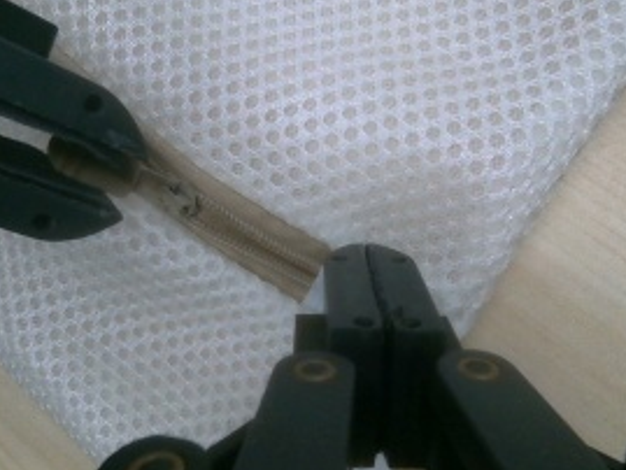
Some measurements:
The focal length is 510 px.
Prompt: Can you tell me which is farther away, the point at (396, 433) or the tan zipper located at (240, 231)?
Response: the tan zipper located at (240, 231)

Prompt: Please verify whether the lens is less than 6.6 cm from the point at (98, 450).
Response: no

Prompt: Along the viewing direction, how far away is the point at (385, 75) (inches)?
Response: 4.4 in

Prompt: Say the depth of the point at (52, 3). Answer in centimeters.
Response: 12.7 cm

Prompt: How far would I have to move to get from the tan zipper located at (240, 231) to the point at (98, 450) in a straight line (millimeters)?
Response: 62 mm

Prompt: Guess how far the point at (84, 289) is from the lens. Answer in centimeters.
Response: 12.1 cm

